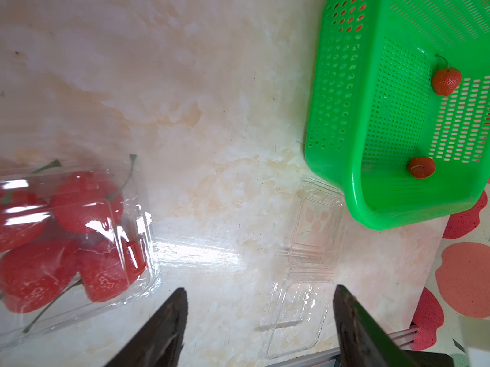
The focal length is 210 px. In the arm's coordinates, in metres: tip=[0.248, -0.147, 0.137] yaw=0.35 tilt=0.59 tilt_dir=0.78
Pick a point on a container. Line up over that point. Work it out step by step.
Container: at (60, 249)
Spot straight below the gripper: (190, 209)
Error right in the image: about -0.089 m
Error up in the image: about 0.003 m
Image right, in the arm's axes = (cos(yaw), sin(yaw)) = (cos(0.35), sin(0.35)) = (0.939, 0.343)
Image up, in the arm's axes = (-sin(yaw), cos(yaw)) = (-0.343, 0.939)
Move = error right * image right + error up * image up = -0.089 * (0.939, 0.343) + 0.003 * (-0.343, 0.939) = (-0.085, -0.028) m
New position = tip + move = (0.248, -0.147) + (-0.085, -0.028) = (0.163, -0.175) m
Length of the move = sqrt((-0.085)^2 + (-0.028)^2) = 0.089 m
Lined up before the move (within 0.02 m)? 0.089 >= 0.02, so no
